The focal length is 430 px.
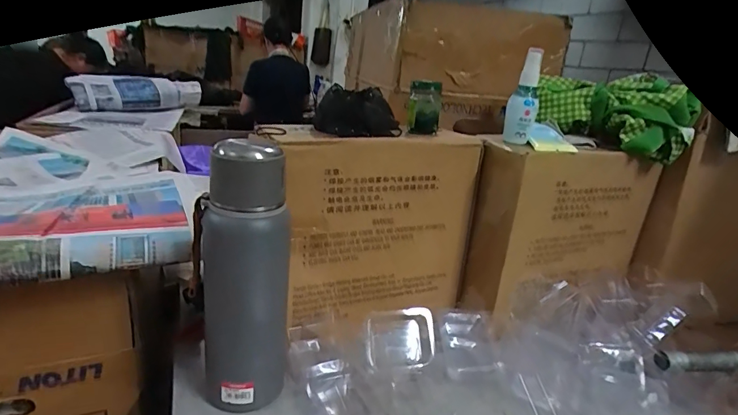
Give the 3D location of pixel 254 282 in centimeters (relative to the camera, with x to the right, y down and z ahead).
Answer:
(-12.0, 7.8, 45.3)

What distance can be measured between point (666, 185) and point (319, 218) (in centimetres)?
53.4

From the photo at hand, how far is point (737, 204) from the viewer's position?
0.652 meters

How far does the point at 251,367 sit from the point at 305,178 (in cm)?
22.3

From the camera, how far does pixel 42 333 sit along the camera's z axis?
484 mm

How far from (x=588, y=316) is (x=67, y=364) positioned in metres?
0.652

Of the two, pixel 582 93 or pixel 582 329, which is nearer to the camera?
pixel 582 329

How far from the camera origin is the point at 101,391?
0.551 meters

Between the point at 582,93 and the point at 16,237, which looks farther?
the point at 582,93

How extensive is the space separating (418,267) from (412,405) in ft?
0.601

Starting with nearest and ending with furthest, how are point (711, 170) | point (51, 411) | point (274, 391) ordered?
point (274, 391) → point (51, 411) → point (711, 170)

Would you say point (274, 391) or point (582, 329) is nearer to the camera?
point (274, 391)

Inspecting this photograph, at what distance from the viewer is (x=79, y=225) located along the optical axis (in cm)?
45.3

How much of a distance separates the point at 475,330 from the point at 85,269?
0.460 meters

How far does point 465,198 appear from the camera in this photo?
0.593m

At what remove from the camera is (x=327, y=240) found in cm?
52.6

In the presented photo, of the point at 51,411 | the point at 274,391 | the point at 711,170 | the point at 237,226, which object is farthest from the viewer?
the point at 711,170

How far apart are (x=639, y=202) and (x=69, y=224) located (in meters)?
0.747

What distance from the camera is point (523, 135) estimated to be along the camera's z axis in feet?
1.911

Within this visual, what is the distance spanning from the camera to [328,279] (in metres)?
0.545

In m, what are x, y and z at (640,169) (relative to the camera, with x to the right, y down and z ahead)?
(0.392, -0.055, 0.627)

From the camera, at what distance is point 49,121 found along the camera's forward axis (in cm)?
107.1

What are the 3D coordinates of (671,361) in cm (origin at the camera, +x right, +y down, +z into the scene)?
(35.6, 18.1, 51.1)
